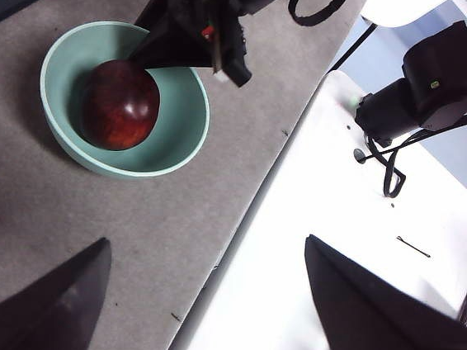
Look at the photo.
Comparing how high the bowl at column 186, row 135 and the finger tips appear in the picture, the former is higher.
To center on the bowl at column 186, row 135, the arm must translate left.
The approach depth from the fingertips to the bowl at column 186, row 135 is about 175 millimetres.
